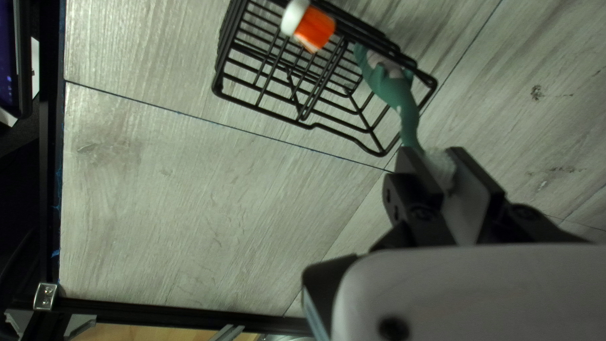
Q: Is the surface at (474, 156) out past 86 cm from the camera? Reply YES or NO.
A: NO
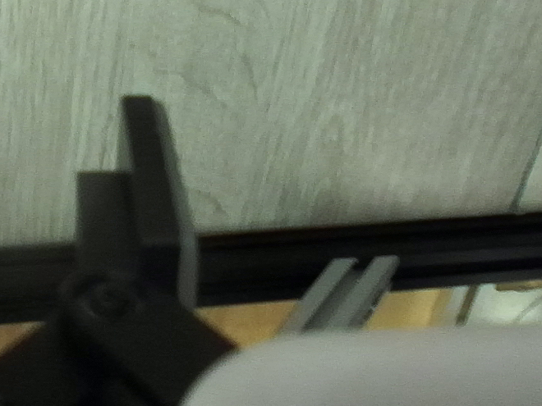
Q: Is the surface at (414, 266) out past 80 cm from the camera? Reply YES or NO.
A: NO
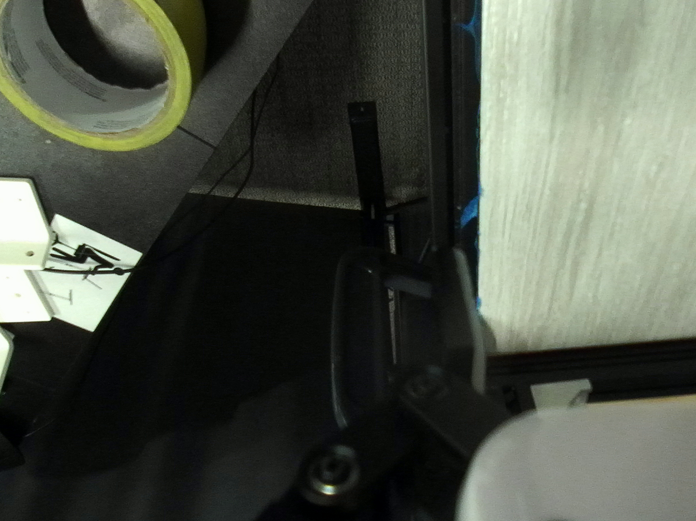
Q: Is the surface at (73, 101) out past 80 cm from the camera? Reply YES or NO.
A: NO
